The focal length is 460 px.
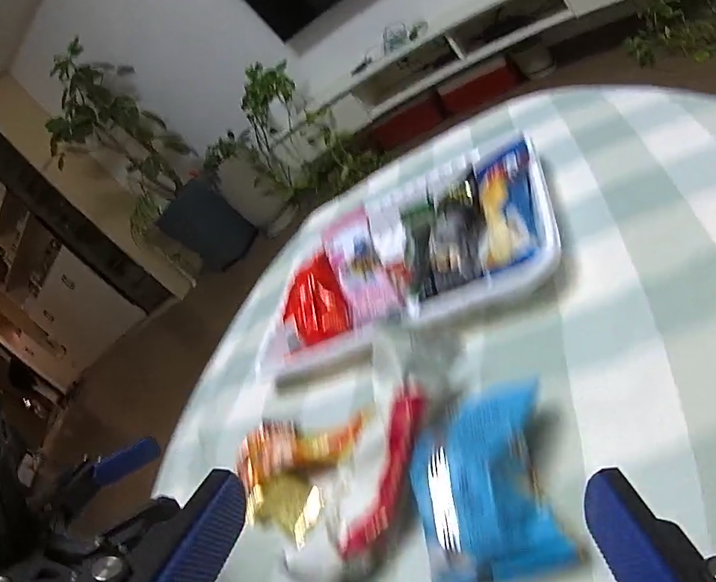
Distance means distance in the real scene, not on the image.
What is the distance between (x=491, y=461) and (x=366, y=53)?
2257 mm

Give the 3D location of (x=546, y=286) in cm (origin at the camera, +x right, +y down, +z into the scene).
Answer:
(12.3, -0.5, 28.3)

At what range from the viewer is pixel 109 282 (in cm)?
328.1

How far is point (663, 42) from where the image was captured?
1.27 m

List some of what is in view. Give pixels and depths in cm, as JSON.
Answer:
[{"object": "blue packet", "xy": [488, 494], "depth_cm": 17.1}]

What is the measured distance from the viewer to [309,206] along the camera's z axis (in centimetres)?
232.5

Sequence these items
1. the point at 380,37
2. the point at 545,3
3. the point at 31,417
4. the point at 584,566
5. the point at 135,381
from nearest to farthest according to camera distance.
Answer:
the point at 584,566 → the point at 545,3 → the point at 380,37 → the point at 135,381 → the point at 31,417

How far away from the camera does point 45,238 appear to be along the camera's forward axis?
3.11 m

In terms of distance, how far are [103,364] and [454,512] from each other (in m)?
4.19

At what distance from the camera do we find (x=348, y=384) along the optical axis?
35.0cm

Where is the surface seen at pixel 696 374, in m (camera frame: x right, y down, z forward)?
(0.161, 0.036, 0.173)

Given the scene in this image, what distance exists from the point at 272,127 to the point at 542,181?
6.931ft

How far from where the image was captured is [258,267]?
237.1cm

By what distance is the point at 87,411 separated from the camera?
320.6 cm

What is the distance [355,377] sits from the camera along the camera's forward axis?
0.35 meters

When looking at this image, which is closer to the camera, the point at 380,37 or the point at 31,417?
the point at 380,37

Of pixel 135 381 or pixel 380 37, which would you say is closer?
pixel 380 37

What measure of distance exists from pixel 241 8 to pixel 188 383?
1.88m
